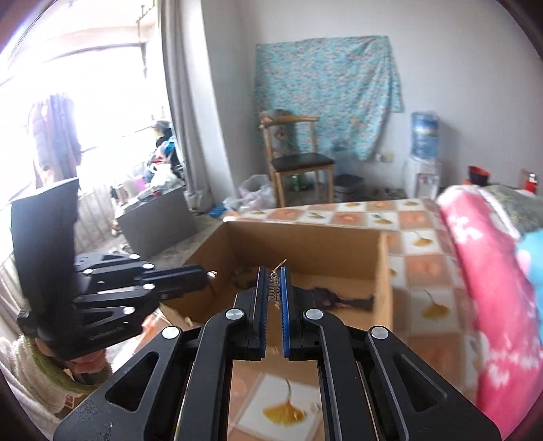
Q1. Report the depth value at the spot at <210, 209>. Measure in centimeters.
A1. Around 187.3 cm.

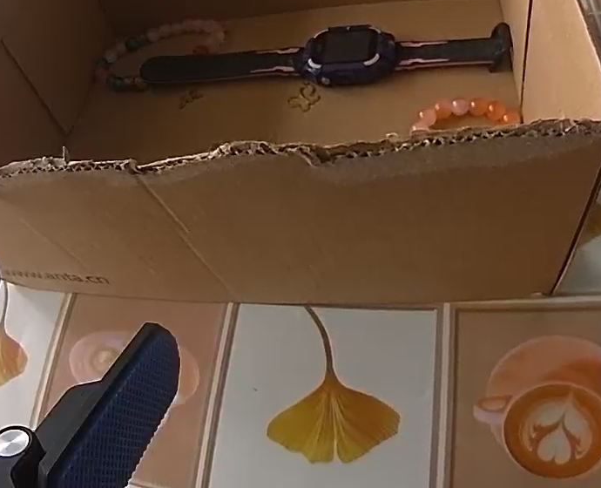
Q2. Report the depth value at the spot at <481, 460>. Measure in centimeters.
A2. Around 18.6 cm.

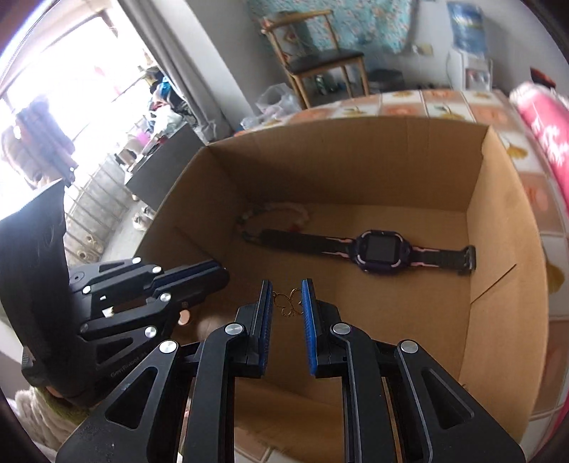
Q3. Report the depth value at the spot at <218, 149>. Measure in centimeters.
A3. Around 24.0 cm.

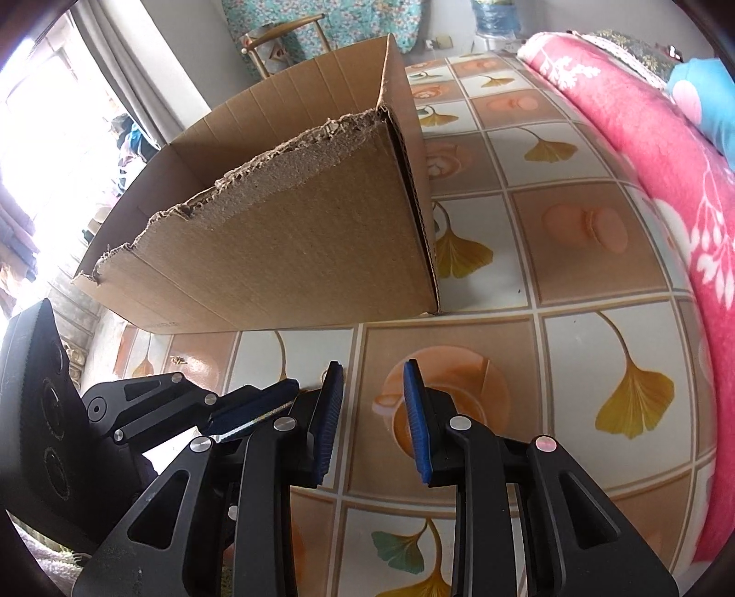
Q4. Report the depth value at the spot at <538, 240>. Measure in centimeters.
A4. Around 15.0 cm.

